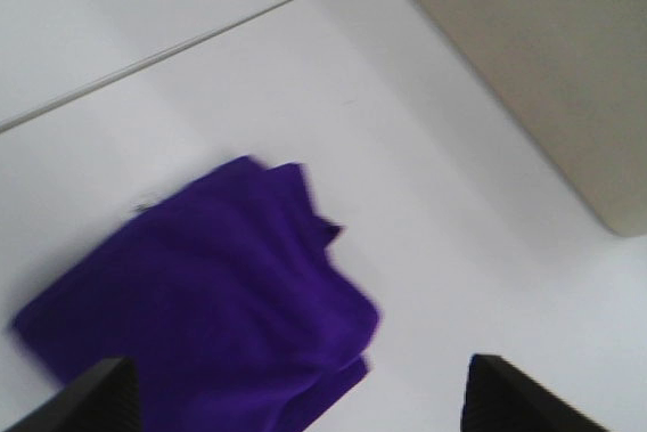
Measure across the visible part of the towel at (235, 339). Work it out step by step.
Actual span ≈ 15.6 cm
Edge pixels: (130, 220), (310, 424)
Span in the image = √((310 − 130)² + (424 − 220)²) = 272 px
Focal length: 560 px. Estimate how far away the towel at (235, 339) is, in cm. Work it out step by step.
Depth = focal length × actual span / span in the image = 560 × 15.6 / 272 = 32.1 cm
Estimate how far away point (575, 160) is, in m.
0.453
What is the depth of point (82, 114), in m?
0.338
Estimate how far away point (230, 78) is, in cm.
38.2
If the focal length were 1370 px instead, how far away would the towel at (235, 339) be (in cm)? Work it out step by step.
Depth = focal length × actual span / span in the image = 1370 × 15.6 / 272 = 78.6 cm
